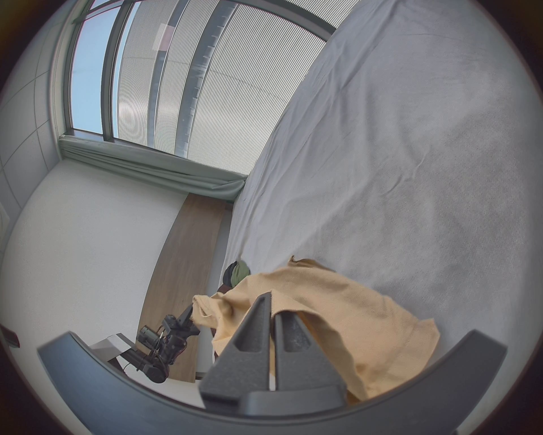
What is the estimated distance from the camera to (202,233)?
3.788 feet

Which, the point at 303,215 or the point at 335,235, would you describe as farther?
the point at 303,215

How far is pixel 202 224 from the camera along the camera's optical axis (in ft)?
3.948

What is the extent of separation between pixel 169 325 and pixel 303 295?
1.270 feet

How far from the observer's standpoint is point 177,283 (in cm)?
84.5

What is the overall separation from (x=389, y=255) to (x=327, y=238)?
102 millimetres

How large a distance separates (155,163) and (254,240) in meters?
1.217

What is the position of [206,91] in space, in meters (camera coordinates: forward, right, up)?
(0.812, -0.469, 0.916)

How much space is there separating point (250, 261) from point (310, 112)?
564 millimetres

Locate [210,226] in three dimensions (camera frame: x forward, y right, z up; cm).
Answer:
(123.2, -52.9, -7.6)

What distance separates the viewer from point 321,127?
1.073 ft

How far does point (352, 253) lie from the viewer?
168 mm

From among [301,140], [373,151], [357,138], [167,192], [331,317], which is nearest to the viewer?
[331,317]

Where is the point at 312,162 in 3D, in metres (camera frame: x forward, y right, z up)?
(0.323, 0.096, 0.127)

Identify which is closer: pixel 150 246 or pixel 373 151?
pixel 373 151

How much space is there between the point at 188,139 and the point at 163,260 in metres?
0.990

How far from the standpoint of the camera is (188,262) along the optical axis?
3.170ft

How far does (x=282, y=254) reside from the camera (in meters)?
0.330

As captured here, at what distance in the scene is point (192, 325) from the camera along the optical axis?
0.321 meters

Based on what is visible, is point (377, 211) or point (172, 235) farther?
point (172, 235)

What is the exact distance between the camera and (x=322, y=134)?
31.4cm

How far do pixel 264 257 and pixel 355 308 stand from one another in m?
0.323

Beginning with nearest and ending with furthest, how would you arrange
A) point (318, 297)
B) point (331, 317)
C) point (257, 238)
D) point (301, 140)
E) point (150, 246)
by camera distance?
point (331, 317), point (318, 297), point (301, 140), point (257, 238), point (150, 246)
